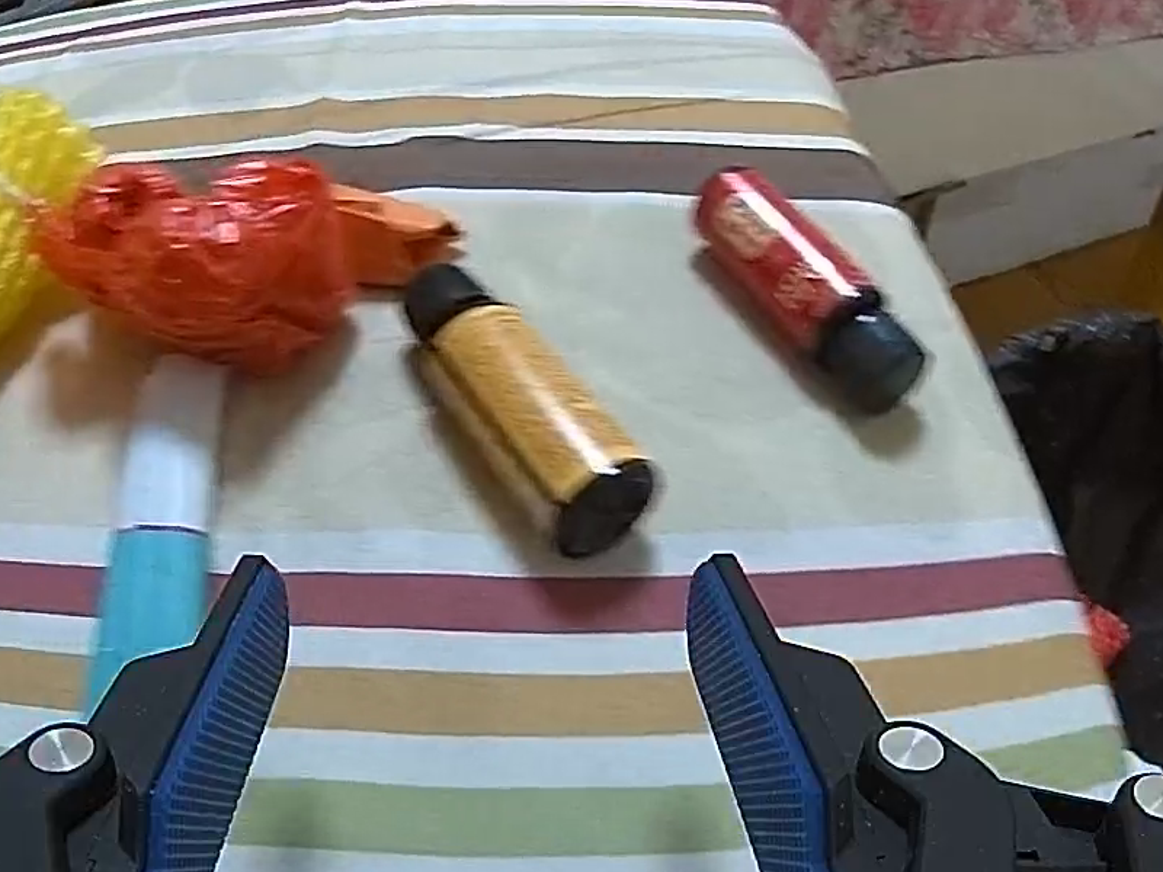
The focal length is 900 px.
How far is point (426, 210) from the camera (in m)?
0.23
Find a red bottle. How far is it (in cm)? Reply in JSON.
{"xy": [809, 289], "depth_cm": 19.4}
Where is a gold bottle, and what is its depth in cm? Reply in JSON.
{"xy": [532, 420], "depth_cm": 16.4}
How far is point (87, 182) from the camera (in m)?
0.20
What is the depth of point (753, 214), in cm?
21.0
